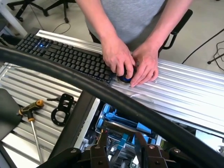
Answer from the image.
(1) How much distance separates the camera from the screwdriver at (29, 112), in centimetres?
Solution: 46.0 centimetres
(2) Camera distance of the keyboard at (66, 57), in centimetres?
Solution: 52.0 centimetres
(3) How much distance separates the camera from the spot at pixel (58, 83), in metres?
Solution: 0.514 metres
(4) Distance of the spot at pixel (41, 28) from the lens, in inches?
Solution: 76.9 inches
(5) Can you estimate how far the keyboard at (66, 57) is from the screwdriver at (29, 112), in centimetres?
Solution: 22.9 centimetres
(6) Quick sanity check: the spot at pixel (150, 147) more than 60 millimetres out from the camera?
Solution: Yes
